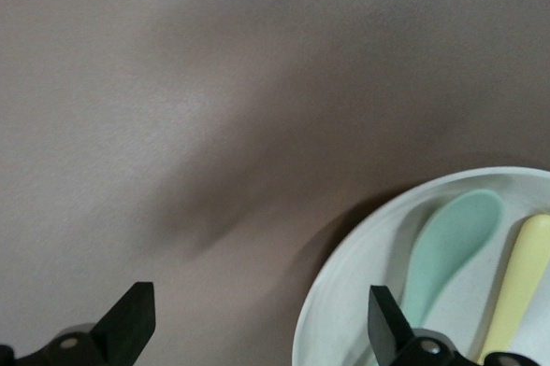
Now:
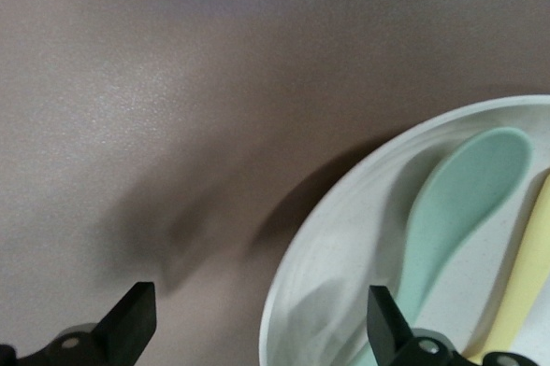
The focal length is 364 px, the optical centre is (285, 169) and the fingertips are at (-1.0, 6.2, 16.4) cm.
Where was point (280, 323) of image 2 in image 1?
[308, 337]
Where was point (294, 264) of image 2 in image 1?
[320, 289]
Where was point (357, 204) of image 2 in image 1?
[370, 243]
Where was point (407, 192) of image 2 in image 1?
[409, 235]
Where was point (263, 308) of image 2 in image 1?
[296, 323]
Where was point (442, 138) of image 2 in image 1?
[436, 194]
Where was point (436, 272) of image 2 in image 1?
[433, 298]
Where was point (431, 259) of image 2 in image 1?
[429, 288]
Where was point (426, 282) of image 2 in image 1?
[424, 306]
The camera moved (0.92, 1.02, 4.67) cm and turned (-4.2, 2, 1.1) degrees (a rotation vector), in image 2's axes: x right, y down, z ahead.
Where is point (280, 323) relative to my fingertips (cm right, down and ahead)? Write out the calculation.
Same point in image 1: (308, 337)
Lens distortion: small, but there's too little parallax to triangulate reliably
Estimated depth ≈ 16.0 cm
Right of the camera = (x - centre x) * depth / focal length = (280 - 285) * 16.0 / 364 = -0.2 cm
Down from the camera = (y - centre y) * depth / focal length = (323 - 169) * 16.0 / 364 = 6.8 cm
From the fingertips = (right, down, depth) - fingertips = (-0.2, 6.8, 16.0) - (-1.0, 6.2, 16.4) = (0.8, 0.6, -0.4) cm
Is that point where the fingertips would close? yes
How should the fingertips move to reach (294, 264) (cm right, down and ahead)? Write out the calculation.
Same point in image 1: (320, 289)
Lens distortion: small
With the camera's turn undone = (320, 289) rotated by (4.2, -2, -1.1) degrees = (309, 259)
Disparity in x = 309 - 294 = 15 px
Pixels from centre = 309 - 285 = 24 px
Depth = (focal length * move right - pixels from centre * move ahead) / disparity = (364 * 0.92 - 24 * 4.67) / 15 = (334.88 - 112.08) / 15 = 222.8 / 15 = 14.9 cm
Right of the camera = (x - centre x) * depth / focal length = (294 - 285) * 14.9 / 364 = 0.4 cm
Down from the camera = (y - centre y) * depth / focal length = (264 - 169) * 14.9 / 364 = 3.9 cm
From the fingertips = (right, down, depth) - fingertips = (0.4, 3.9, 14.9) - (-1.0, 6.2, 16.4) = (1.4, -2.3, -1.5) cm
Is that point where the fingertips would close? no
